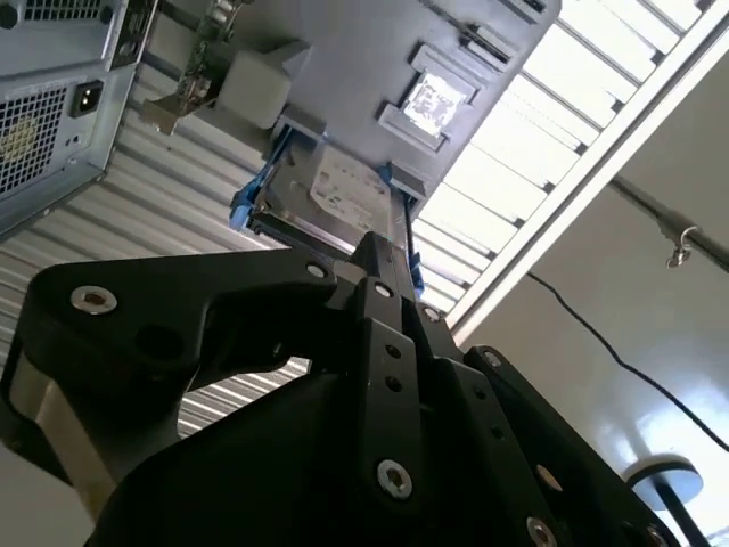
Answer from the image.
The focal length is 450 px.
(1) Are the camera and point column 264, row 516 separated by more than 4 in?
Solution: no
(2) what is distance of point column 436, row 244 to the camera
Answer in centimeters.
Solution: 42.2 cm from the camera.
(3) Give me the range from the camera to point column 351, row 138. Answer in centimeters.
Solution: It's 36.3 cm away.
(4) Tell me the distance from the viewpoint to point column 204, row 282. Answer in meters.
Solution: It's 0.087 m away.
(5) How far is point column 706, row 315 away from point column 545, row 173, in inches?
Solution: Roughly 56.3 in.
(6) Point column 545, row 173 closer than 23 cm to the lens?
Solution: no
